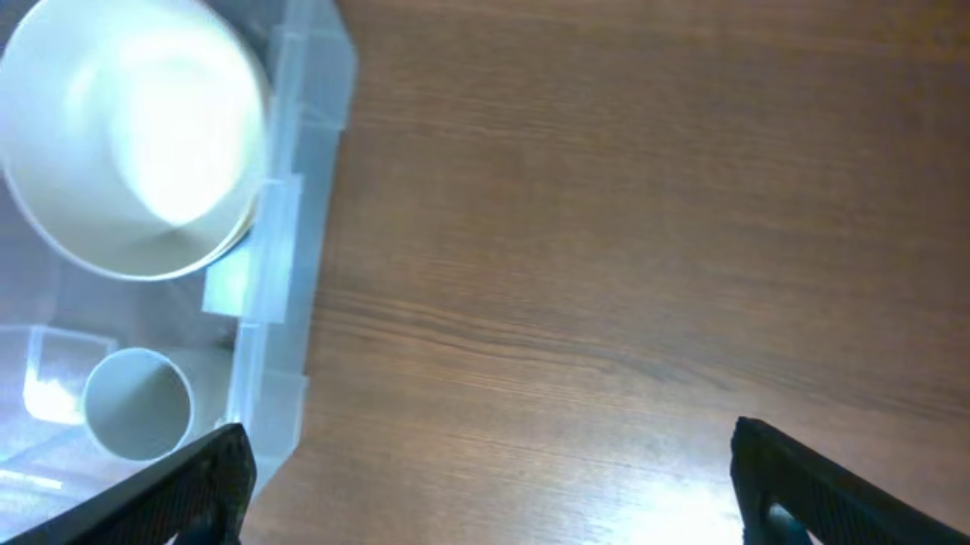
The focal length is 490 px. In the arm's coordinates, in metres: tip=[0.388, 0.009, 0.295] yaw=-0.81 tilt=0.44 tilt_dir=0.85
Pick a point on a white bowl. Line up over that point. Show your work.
White bowl: pixel (132, 80)
Going straight down, the gripper lands at: (497, 316)
Gap right in the image ~ -0.282 m
Gap up in the image ~ 0.182 m
Image right, in the arm's axes = (cos(yaw), sin(yaw)) = (cos(-0.81), sin(-0.81)) = (0.689, -0.724)
Image up, in the arm's axes = (-sin(yaw), cos(yaw)) = (0.724, 0.689)
Move = gap right * image right + gap up * image up = -0.282 * (0.689, -0.724) + 0.182 * (0.724, 0.689) = (-0.063, 0.330) m
Target = tip + move = (0.388, 0.009) + (-0.063, 0.330) = (0.325, 0.339) m
Distance to move = sqrt((-0.063)**2 + 0.330**2) = 0.336 m
Lined up already (within 0.02 m)? 0.336 >= 0.02, so no
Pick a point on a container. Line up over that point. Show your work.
Container: pixel (193, 312)
Going straight down, the gripper lands at: (497, 316)
Gap right in the image ~ -0.256 m
Gap up in the image ~ -0.001 m
Image right, in the arm's axes = (cos(yaw), sin(yaw)) = (cos(-0.81), sin(-0.81)) = (0.689, -0.724)
Image up, in the arm's axes = (-sin(yaw), cos(yaw)) = (0.724, 0.689)
Move = gap right * image right + gap up * image up = -0.256 * (0.689, -0.724) + (-0.001) * (0.724, 0.689) = (-0.177, 0.185) m
Target = tip + move = (0.388, 0.009) + (-0.177, 0.185) = (0.211, 0.194) m
Distance to move = sqrt((-0.177)**2 + 0.185**2) = 0.256 m
Lined up already (within 0.02 m)? 0.256 >= 0.02, so no
